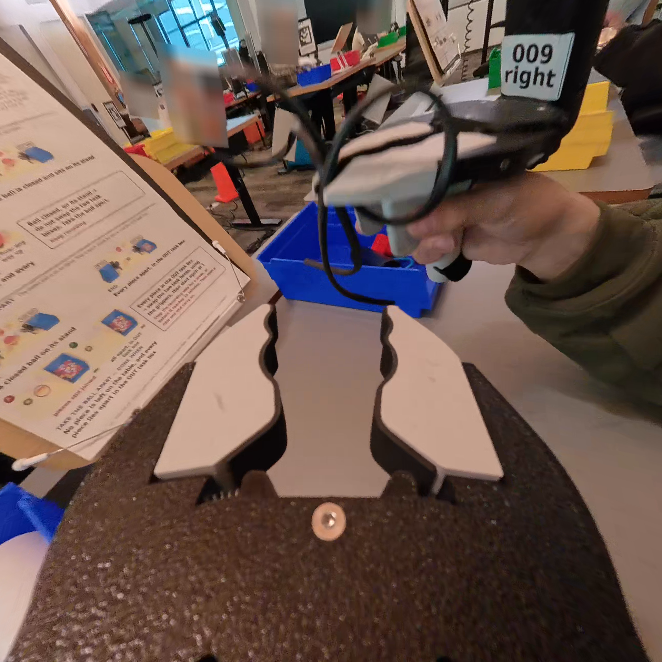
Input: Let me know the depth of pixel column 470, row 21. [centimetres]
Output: It's 386.4 centimetres away.
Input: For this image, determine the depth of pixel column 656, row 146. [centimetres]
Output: About 72.6 centimetres.
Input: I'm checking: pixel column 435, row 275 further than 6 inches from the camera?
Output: Yes.
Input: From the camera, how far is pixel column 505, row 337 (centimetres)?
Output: The camera is 37.7 centimetres from pixel column 505, row 337.
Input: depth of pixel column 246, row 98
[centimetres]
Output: Estimated at 407.3 centimetres.
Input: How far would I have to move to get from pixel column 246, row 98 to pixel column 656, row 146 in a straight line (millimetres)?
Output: Approximately 4919 millimetres.
